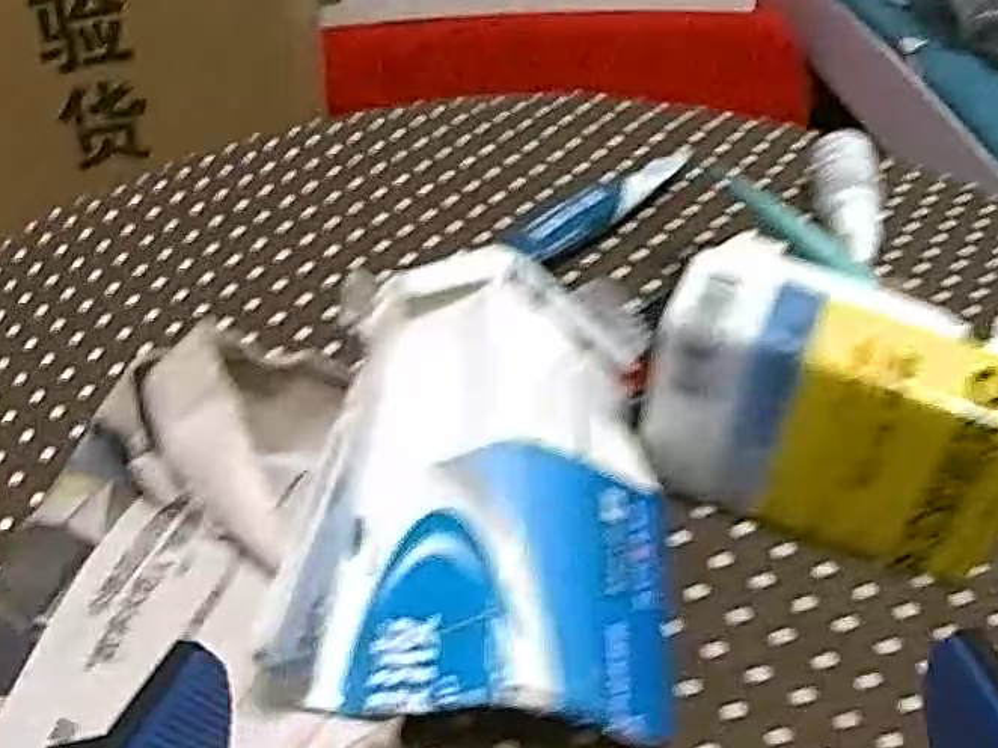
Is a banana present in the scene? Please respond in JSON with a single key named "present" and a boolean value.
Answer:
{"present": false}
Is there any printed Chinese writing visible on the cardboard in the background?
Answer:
Yes, there is.
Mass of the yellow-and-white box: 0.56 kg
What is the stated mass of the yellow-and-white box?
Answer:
The stated mass of the yellow-and-white box is 0.56 kg.
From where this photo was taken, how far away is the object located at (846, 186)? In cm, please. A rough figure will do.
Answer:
32
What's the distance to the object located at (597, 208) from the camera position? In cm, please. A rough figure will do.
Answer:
32
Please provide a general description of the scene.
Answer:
Several packages and small items lie on a brown surface with a pattern of light flecks, with two dark blue gripper tips at the lower edge of the view. Crumpled packaging and slender objects are scattered among the packages. Behind the surface are a cardboard box and a bright red object.
